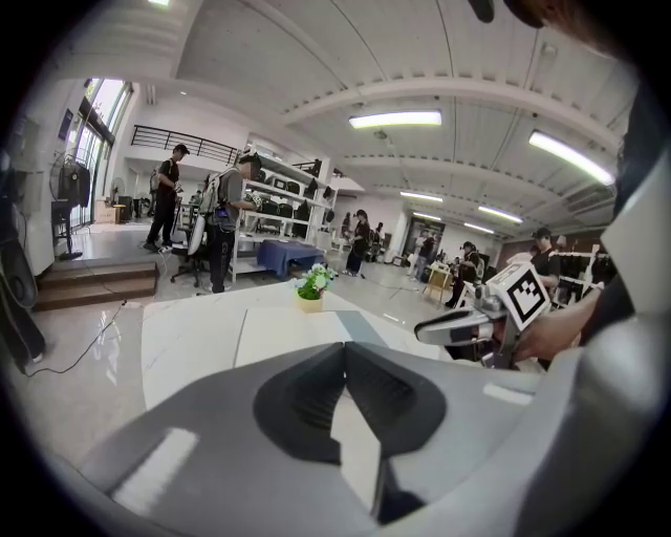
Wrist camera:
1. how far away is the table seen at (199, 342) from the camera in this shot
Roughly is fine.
The table seen at (199, 342) sits about 0.28 metres away.
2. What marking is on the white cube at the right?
It has a black and white square marker pattern, like a QR-style tag.
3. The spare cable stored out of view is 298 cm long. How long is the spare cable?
298 cm.
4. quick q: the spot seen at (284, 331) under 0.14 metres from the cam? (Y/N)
N.
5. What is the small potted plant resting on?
The white table.
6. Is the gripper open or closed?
The gripper looks closed, with its dark fingers meeting at the tips.
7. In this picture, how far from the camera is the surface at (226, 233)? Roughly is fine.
The depth is 1.44 metres.
